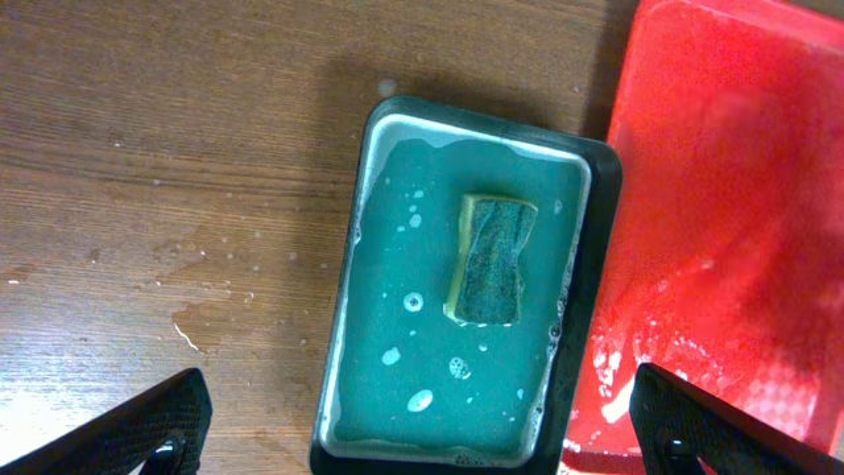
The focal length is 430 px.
| the yellow-green sponge left-right offset from the jaws | 52 mm right |
| the dark teal basin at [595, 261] left-right offset from the jaws | 132 mm right |
| approach-axis distance from the fingertips to the yellow-green sponge | 207 mm |
| the dark teal basin forward distance from tips along the approach axis | 218 mm |
